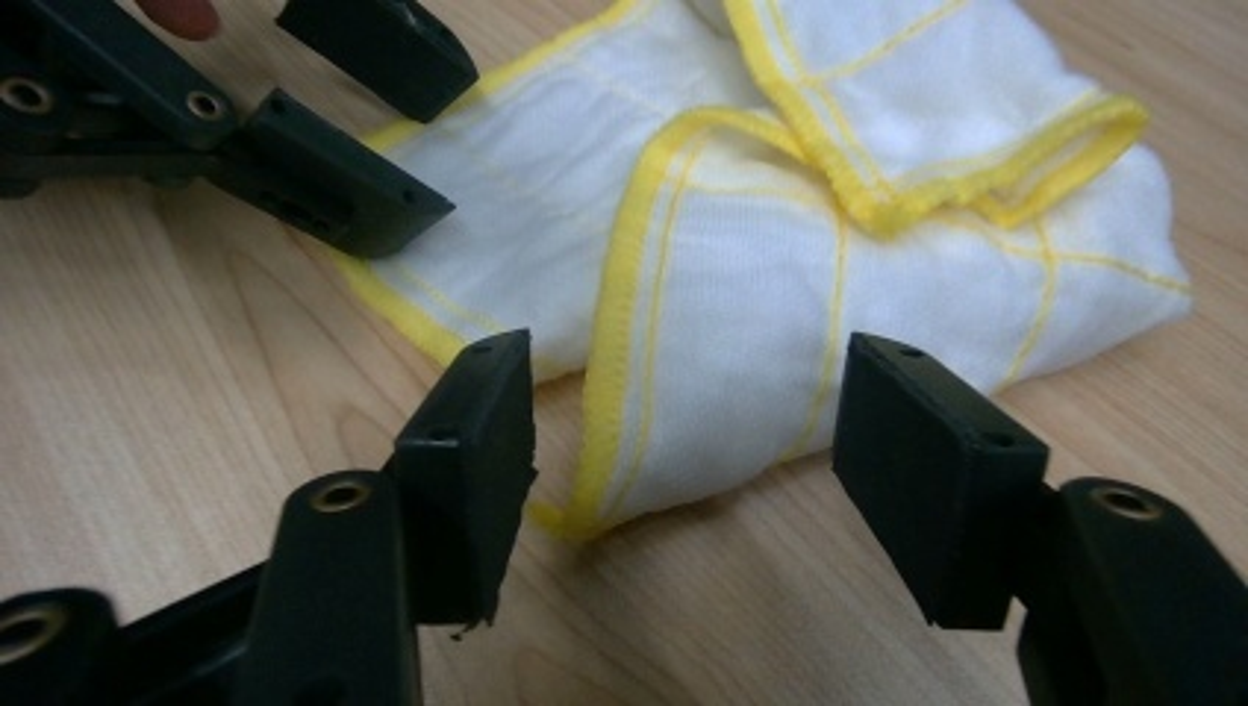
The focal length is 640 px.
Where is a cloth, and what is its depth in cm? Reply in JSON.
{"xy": [752, 177], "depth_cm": 14.0}
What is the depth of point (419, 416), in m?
0.073
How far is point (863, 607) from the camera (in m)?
0.121
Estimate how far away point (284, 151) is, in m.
0.113
